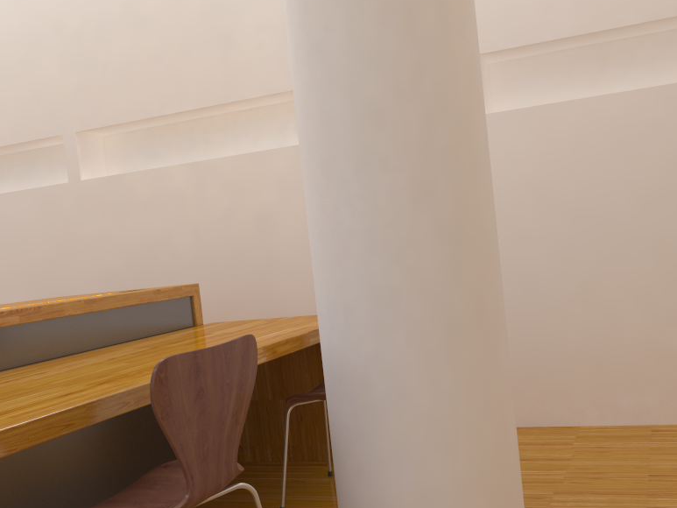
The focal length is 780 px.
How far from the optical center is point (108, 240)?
420 cm

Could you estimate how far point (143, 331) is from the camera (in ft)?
9.84

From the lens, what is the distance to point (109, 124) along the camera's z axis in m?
4.16

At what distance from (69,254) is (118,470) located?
1.90 metres

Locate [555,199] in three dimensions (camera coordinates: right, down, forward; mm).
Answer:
(924, -233, 3283)

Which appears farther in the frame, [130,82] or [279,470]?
[130,82]

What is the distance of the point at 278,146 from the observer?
4.03 meters

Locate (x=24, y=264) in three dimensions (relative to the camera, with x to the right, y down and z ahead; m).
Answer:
(-1.76, 0.06, 4.43)

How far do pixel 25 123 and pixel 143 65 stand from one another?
826 mm

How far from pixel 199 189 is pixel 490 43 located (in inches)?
62.8

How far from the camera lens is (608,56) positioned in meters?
3.38

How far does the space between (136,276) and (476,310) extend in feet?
9.40

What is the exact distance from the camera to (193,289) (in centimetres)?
332

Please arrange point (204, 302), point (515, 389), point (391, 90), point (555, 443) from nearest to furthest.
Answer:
point (391, 90)
point (555, 443)
point (515, 389)
point (204, 302)

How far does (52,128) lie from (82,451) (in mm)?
2303

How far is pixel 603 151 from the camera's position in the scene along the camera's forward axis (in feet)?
10.5

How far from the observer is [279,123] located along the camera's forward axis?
4.02 metres

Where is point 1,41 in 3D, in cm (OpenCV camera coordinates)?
(-187, -118, 442)

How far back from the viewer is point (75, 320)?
2675 mm

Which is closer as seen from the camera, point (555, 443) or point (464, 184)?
point (464, 184)

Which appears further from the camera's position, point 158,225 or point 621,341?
point 158,225

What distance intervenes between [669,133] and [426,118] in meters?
1.92

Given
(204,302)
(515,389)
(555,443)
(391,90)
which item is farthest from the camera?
(204,302)
